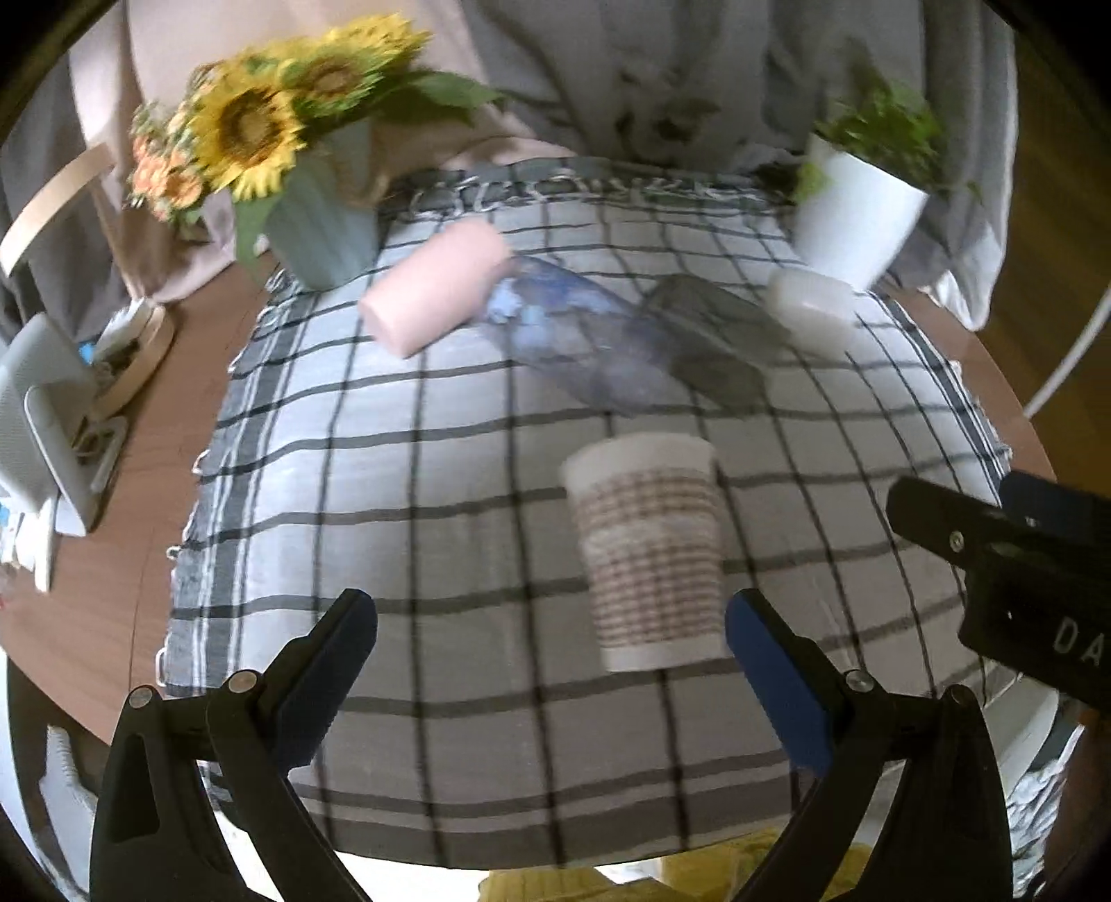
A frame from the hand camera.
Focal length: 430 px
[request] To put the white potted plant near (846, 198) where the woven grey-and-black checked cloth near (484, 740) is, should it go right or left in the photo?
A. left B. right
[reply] A. left
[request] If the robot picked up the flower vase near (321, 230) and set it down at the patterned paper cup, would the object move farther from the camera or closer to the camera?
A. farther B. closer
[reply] B. closer
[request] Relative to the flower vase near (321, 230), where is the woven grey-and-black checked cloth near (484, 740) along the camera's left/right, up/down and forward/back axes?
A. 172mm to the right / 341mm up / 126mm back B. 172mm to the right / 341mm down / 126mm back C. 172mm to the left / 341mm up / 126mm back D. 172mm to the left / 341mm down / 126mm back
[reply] B. 172mm to the right / 341mm down / 126mm back
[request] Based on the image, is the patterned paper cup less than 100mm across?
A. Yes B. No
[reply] A. Yes
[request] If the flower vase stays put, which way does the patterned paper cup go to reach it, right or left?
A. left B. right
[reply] A. left
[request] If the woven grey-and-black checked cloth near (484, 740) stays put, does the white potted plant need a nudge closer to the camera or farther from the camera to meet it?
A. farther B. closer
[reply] B. closer
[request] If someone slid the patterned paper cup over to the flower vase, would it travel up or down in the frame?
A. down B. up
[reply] B. up
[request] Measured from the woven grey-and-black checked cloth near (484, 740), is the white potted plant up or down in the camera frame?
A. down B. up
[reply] B. up
